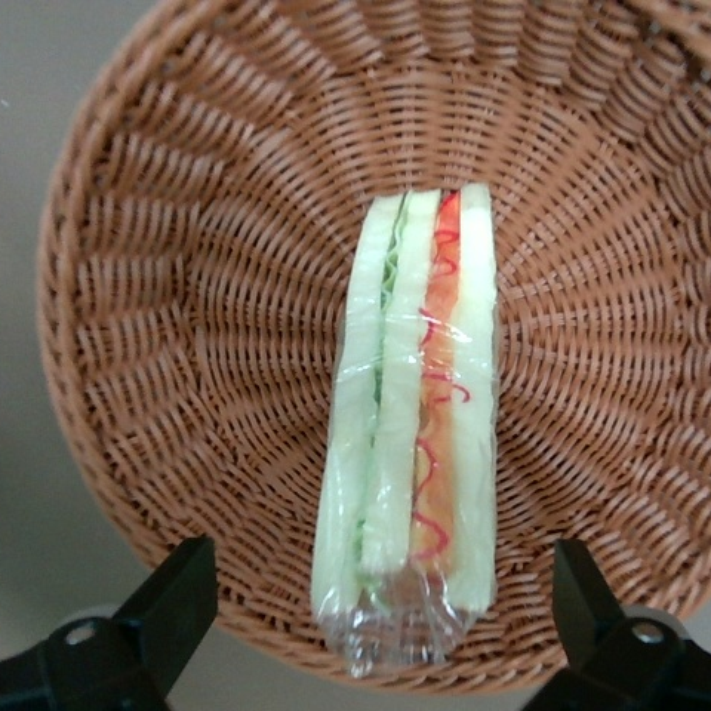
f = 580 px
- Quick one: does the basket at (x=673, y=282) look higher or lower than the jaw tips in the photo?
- The basket at (x=673, y=282) is higher in the photo.
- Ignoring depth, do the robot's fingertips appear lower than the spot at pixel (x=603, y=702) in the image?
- No.
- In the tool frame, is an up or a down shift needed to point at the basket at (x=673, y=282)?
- In the gripper's frame, the vertical direction toward the basket at (x=673, y=282) is up.
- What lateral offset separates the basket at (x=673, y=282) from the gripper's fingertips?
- The side offset from the fingertips to the basket at (x=673, y=282) works out to 0.114 metres right.
